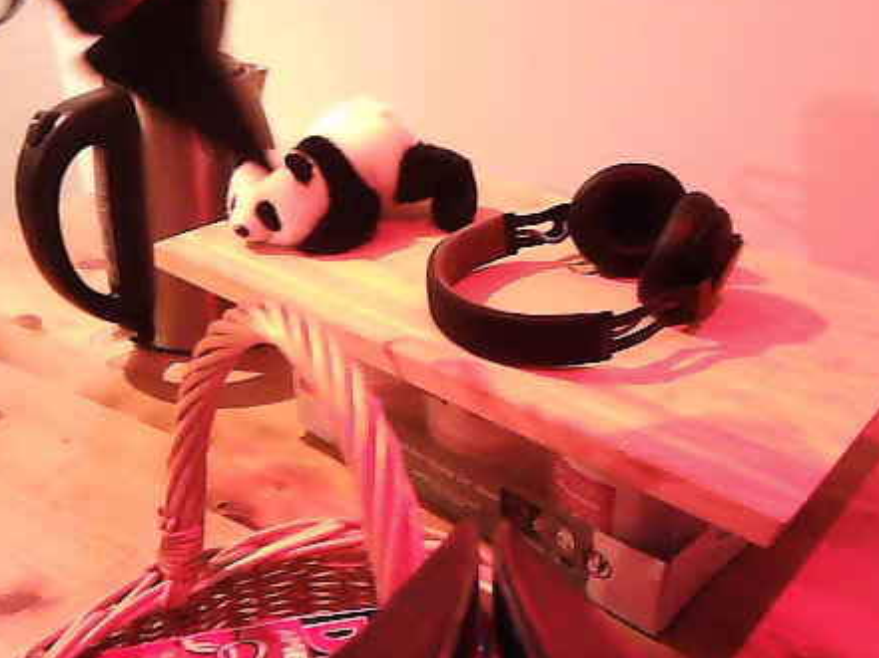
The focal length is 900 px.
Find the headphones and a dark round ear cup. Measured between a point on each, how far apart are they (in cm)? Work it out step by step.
Headphones: at (692, 256), depth ≈ 52.3 cm
Dark round ear cup: at (622, 208), depth ≈ 59.0 cm
Gap in the image plane ≈ 4.8 cm
Depth gap = 59.0 − 52.3 = 6.7 cm
Total distance = √(gap in the image plane² + depth gap²) = √(4.8² + 6.7²) = 8.2 cm
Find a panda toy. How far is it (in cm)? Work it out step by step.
Position in the image: (357, 172)
Edge pixels: (227, 199), (460, 154)
Span in the image = √((460 − 227)² + (199 − 154)²) = 237 px
Actual span ≈ 17.3 cm
Distance from the camera = focal length × actual span / span in the image = 900 × 17.3 / 237 = 65.7 cm
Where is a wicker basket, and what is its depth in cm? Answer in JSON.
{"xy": [303, 567], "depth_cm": 39.5}
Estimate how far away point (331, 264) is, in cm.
62.3
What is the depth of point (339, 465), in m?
0.656
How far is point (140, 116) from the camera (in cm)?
71.4
